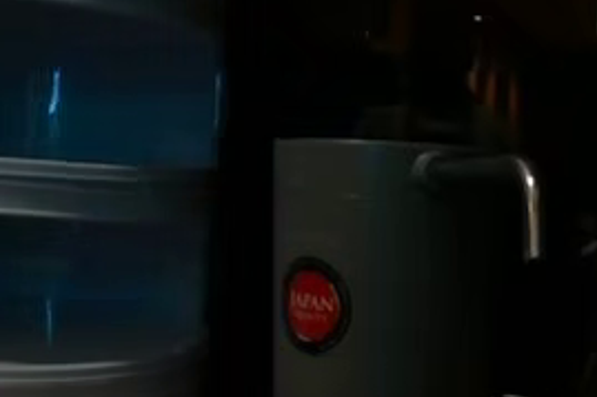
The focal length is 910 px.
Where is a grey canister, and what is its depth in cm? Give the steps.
Location: (393, 236)
Endpoints: (274, 373), (489, 373)
Span in pixels = 489 − 274 = 215 px
Actual span ≈ 11.4 cm
Depth = focal length × actual span ÷ span in pixels = 910 × 11.4 ÷ 215 = 48.3 cm
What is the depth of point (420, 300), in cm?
44.8
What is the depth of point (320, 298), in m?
0.455
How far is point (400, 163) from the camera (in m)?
0.437
